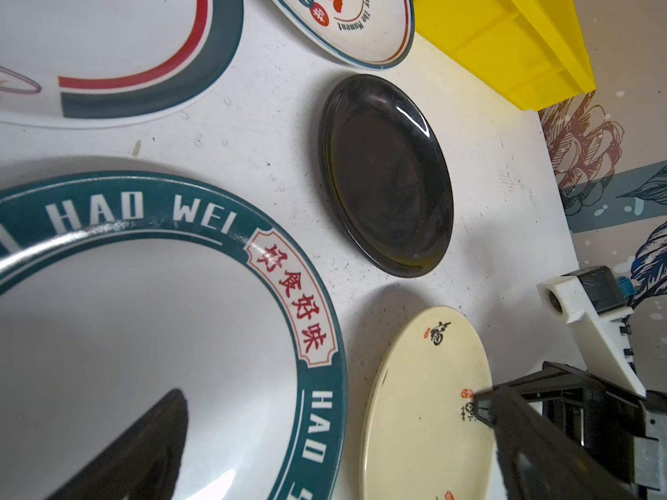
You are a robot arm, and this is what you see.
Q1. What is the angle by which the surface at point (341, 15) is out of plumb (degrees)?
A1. 88

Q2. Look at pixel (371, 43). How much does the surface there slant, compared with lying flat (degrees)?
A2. 23

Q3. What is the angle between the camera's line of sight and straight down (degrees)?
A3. 40

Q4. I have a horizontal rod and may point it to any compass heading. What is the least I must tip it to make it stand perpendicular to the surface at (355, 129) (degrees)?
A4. 78

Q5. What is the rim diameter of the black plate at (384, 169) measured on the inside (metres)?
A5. 0.132

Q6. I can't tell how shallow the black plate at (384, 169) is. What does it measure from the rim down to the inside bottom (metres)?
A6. 0.015

